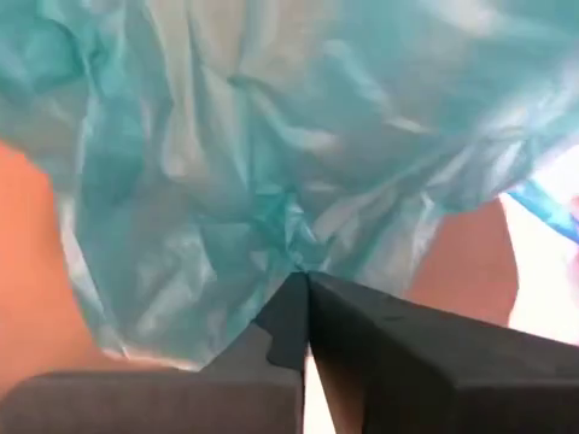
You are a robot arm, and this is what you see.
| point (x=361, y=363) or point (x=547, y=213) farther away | Point (x=547, y=213) |
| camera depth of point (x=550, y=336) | 0.304 metres |
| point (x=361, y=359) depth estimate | 0.062 metres |
